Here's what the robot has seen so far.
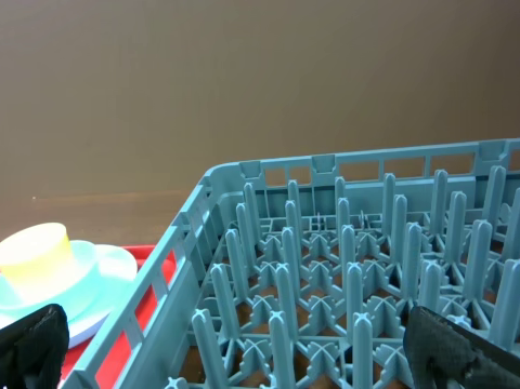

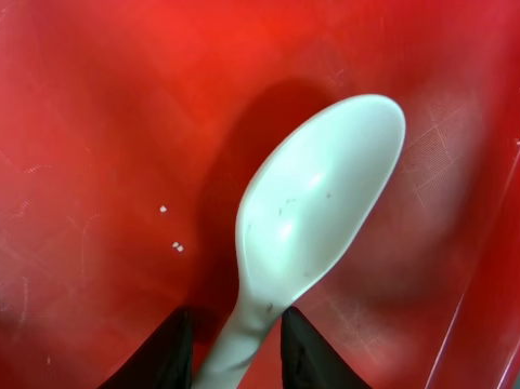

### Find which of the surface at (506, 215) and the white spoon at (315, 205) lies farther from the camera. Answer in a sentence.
Of the two, the surface at (506, 215) and the white spoon at (315, 205), the farther is the surface at (506, 215).

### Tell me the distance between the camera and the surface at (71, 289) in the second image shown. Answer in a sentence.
The camera sees the surface at (71, 289) in the second image shown at a depth of 8.5 cm.

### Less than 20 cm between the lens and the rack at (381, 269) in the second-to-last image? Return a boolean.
false

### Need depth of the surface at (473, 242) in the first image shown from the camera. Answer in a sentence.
The surface at (473, 242) in the first image shown appears at a camera distance of 30.3 cm.

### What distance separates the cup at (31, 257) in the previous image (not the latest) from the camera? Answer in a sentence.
Along the camera's viewing axis, the cup at (31, 257) in the previous image (not the latest) is 32.8 cm out.

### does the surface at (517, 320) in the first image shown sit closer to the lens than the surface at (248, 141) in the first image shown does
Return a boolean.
true

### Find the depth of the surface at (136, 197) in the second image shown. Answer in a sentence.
The range from the camera to the surface at (136, 197) in the second image shown is 8.2 cm.

